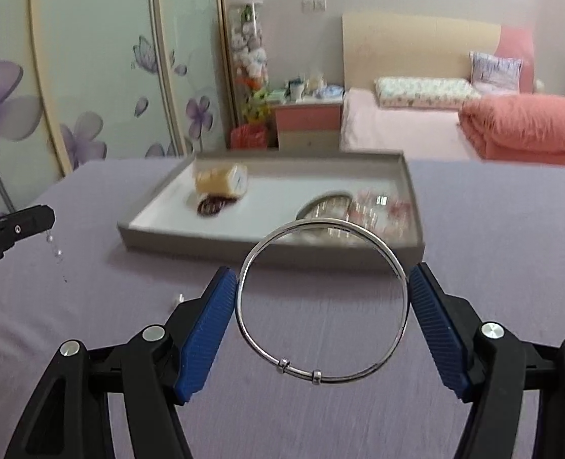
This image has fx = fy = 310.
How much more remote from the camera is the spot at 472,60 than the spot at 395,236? Roughly 1339 millimeters farther from the camera.
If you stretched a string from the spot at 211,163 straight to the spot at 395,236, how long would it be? Around 312 millimeters, point to point.
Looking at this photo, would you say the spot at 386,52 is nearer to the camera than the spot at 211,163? No.
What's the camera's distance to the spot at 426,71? Estimated at 1803 millimeters.
